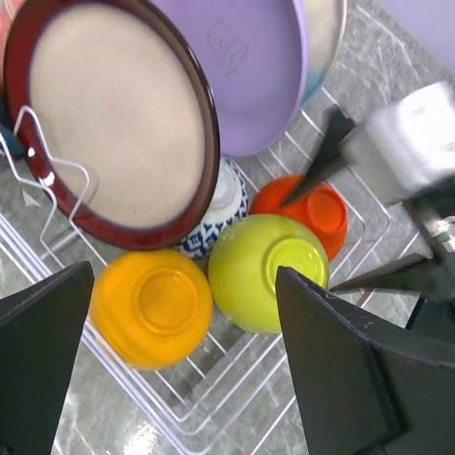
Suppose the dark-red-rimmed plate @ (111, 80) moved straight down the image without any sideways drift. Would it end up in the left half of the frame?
Yes
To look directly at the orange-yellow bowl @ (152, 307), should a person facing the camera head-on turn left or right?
Right
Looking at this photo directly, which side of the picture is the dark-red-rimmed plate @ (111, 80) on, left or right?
Left
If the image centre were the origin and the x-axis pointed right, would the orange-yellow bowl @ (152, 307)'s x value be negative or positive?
Negative
